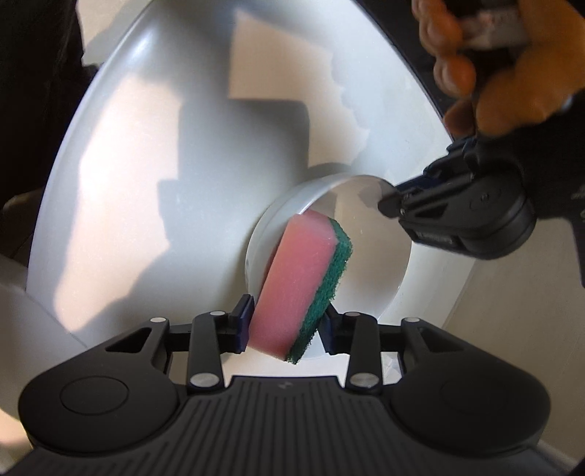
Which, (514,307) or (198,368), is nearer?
(198,368)

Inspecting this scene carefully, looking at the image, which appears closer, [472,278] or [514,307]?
[514,307]

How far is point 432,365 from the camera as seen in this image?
5.7 cm

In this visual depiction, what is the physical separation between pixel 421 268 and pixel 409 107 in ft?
1.049

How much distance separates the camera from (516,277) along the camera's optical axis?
355mm

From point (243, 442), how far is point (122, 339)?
0.054m

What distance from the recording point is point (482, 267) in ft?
1.375

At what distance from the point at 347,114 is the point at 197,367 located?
0.220 metres

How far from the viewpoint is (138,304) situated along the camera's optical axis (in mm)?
181

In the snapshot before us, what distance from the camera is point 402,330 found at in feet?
0.275

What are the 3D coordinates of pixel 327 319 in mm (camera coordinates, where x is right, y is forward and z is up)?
(17, 107, -34)

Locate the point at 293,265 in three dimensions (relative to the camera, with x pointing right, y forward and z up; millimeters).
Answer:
(3, 115, -12)

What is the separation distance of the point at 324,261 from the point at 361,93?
0.591ft

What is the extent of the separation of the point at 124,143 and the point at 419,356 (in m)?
0.188

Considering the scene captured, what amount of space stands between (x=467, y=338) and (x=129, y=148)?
1.829 feet

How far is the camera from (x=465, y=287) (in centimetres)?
43.4

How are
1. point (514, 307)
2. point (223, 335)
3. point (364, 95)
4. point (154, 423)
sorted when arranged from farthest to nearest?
point (514, 307), point (364, 95), point (223, 335), point (154, 423)

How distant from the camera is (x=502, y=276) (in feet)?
1.247

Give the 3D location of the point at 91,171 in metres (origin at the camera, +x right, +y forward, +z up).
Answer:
(-0.126, 0.141, 0.043)

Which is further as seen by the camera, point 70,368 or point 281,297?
point 281,297

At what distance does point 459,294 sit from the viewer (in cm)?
43.9

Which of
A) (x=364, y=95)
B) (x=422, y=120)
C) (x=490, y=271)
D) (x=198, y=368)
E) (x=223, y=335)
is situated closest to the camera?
(x=198, y=368)

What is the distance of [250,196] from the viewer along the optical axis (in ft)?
0.651
